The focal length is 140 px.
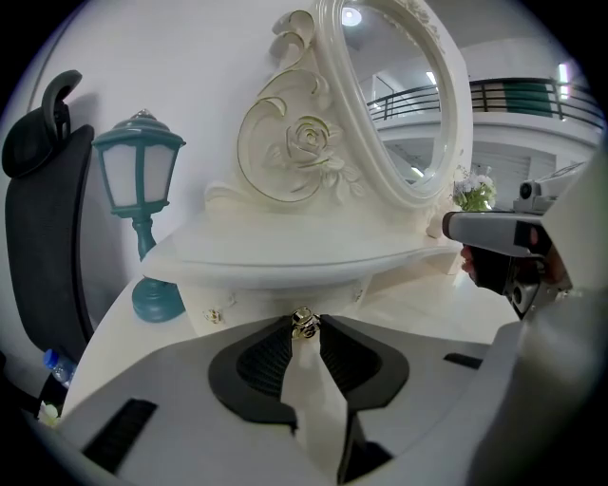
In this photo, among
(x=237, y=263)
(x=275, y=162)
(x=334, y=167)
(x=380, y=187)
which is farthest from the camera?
(x=380, y=187)

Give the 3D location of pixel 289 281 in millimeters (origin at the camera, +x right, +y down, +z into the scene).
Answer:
(-7, 19, 69)

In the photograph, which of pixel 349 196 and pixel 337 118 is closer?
pixel 337 118

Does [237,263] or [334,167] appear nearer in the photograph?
[237,263]

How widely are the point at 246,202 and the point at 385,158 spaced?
0.230 m

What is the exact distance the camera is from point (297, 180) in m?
0.180

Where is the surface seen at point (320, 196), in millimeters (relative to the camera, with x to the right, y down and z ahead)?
(26, -68, 205)

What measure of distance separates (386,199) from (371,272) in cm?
22.4

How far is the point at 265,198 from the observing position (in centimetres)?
17.4

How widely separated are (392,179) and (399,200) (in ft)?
0.184

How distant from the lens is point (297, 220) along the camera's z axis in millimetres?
183

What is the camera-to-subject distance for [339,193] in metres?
0.214

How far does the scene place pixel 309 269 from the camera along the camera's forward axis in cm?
7.2

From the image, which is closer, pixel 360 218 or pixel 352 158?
pixel 352 158

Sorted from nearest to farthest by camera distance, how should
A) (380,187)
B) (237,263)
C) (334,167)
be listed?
(237,263) → (334,167) → (380,187)

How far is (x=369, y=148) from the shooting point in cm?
18.6

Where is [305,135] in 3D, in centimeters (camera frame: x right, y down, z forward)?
(0.3, -12.7, 14.5)

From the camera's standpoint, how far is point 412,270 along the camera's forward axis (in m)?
0.283

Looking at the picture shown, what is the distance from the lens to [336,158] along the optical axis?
190 mm

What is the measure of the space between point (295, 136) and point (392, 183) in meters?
0.195

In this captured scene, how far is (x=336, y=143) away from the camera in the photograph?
181 millimetres

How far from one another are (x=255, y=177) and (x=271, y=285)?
14.0 cm

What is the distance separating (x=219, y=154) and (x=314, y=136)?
11.5 cm
